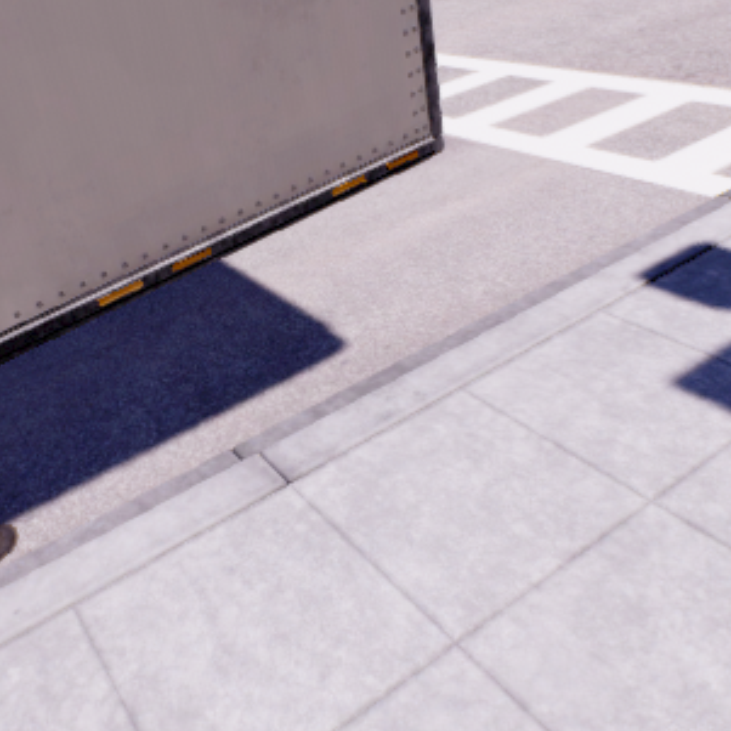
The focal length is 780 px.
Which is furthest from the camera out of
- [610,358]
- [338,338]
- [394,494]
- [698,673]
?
[338,338]

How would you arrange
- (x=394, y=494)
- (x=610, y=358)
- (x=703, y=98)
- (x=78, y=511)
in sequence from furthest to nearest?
(x=703, y=98) → (x=610, y=358) → (x=78, y=511) → (x=394, y=494)

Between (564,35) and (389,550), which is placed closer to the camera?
(389,550)

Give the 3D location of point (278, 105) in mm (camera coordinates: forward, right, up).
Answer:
(4086, -484, 1414)

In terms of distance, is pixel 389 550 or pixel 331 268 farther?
pixel 331 268

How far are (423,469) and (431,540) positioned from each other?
49 cm

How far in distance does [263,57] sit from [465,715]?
10.4ft

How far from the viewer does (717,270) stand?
5747 millimetres

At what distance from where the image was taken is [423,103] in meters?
4.73

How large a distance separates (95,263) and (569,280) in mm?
3784

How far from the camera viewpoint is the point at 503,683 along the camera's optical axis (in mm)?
3251

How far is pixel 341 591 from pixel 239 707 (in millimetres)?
692

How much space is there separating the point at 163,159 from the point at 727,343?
138 inches

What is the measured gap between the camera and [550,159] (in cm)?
855

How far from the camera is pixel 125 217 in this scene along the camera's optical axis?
12.4 ft

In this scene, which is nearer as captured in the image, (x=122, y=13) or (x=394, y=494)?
(x=122, y=13)

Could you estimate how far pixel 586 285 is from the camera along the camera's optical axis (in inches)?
224

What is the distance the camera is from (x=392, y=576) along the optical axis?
146 inches

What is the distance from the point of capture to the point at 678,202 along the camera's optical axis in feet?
24.1

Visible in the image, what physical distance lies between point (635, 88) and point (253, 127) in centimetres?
775

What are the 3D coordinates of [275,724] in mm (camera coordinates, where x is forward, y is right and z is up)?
(3138, -373, -1392)

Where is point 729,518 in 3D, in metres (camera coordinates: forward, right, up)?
(3.89, 1.62, -0.67)

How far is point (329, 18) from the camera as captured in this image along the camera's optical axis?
4069 mm
